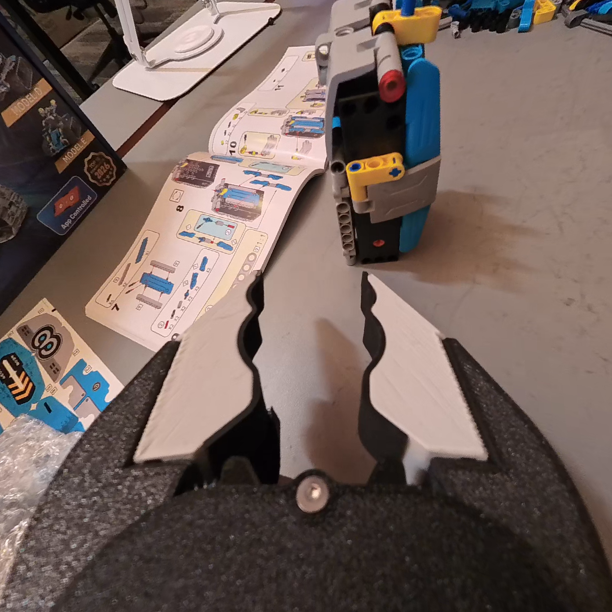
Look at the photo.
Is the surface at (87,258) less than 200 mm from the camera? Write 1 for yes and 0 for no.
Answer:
0
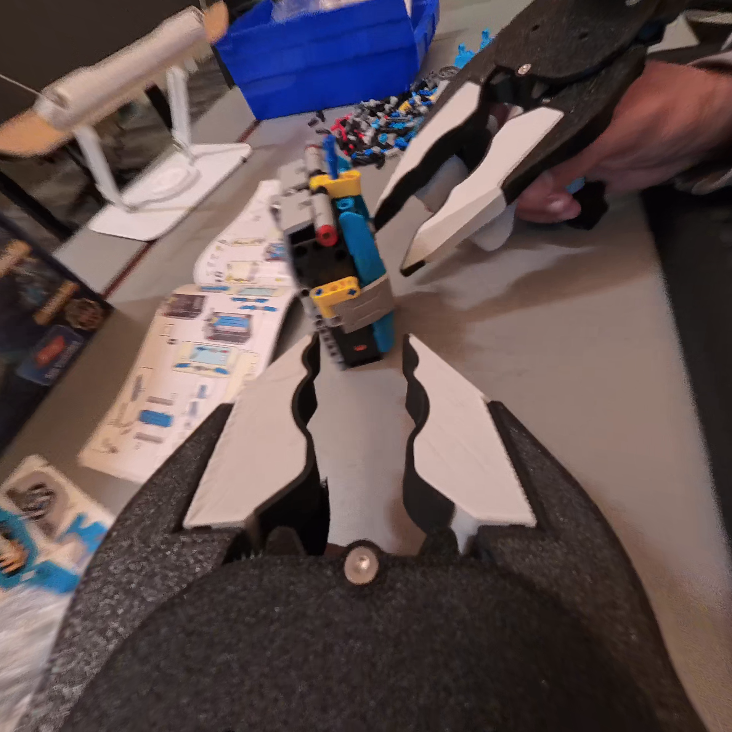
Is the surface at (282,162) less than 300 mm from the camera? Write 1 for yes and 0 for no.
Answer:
0
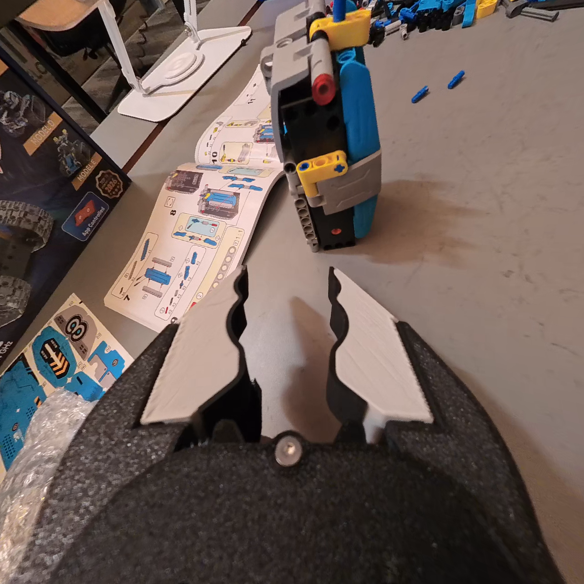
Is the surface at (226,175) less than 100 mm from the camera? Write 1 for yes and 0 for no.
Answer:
0
